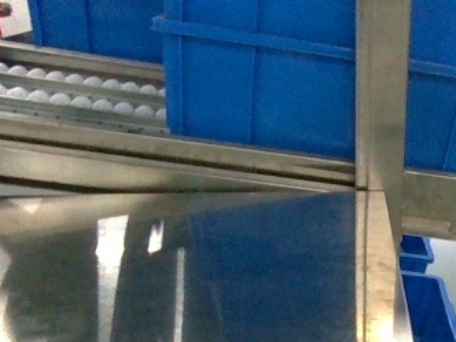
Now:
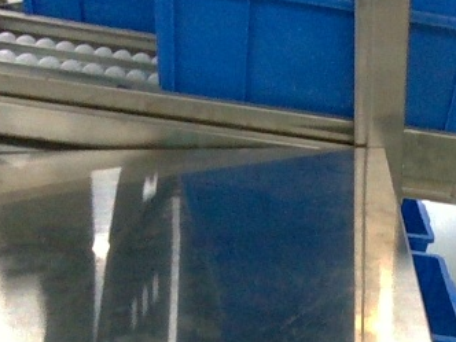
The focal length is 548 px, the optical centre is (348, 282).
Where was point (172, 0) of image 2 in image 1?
[180, 49]
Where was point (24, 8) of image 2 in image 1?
[33, 38]
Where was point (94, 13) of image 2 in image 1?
[102, 43]
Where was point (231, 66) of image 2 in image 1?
[237, 110]
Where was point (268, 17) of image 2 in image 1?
[272, 65]
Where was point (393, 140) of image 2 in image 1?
[392, 183]
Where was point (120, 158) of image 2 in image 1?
[129, 203]
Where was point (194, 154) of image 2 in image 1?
[202, 198]
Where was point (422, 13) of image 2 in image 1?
[420, 61]
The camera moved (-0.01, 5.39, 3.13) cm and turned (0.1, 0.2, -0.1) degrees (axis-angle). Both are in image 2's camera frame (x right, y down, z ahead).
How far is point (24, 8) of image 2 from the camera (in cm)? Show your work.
Match in image 1: (33, 38)
Lens distortion: too large to triangulate
Depth by eye ≈ 111.6 cm
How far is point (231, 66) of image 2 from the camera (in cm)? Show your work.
Match in image 1: (237, 110)
Lens distortion: small
Without the rotation = (237, 110) rotated by (-0.1, -0.2, 0.1) degrees = (235, 111)
Disparity in y = 111 - 66 = 45 px
Pixels from centre = 111 - 282 = -171 px
Depth = (focal length * move down - pixels from centre * move ahead) / disparity = (548 * 5.39 - (-171) * 3.13) / 45 = (2953.72 - (-535.23)) / 45 = 3488.95 / 45 = 77.5 cm
